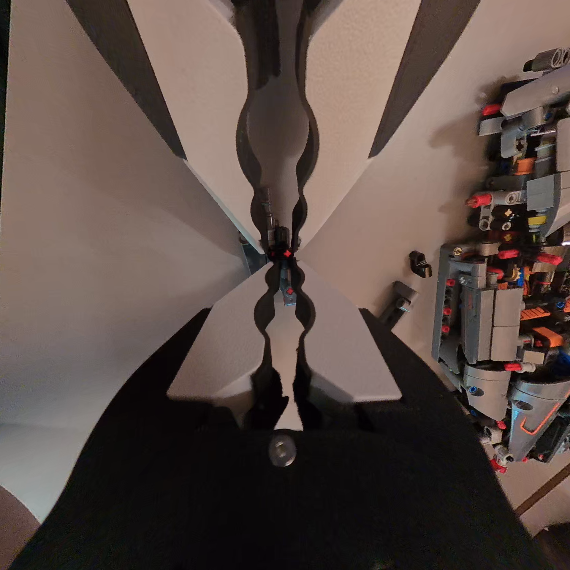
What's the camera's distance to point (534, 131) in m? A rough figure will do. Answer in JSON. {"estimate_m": 0.13}
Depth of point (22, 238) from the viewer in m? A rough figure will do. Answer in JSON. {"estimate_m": 0.15}
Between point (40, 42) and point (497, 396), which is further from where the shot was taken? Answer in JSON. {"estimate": "point (497, 396)"}
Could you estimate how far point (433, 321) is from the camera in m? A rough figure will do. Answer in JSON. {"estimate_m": 0.20}
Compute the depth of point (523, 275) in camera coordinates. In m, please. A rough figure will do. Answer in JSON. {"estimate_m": 0.16}
